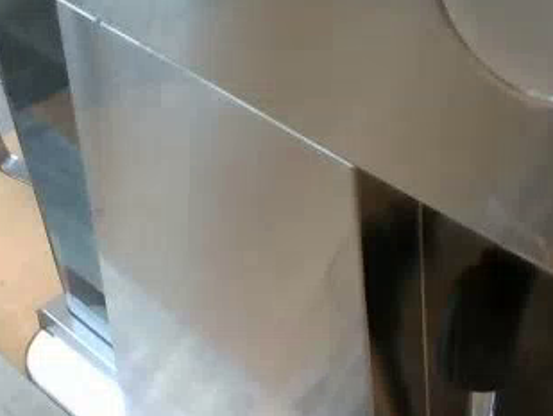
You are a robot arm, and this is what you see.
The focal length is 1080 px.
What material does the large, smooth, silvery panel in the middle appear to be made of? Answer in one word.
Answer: Metal
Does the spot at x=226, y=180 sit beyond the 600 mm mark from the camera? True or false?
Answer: false
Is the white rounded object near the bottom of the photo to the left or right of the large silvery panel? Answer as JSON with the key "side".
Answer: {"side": "left"}
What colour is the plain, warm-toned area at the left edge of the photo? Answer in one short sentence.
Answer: It is a tan or orange-brown colour.
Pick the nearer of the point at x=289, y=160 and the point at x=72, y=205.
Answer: the point at x=289, y=160
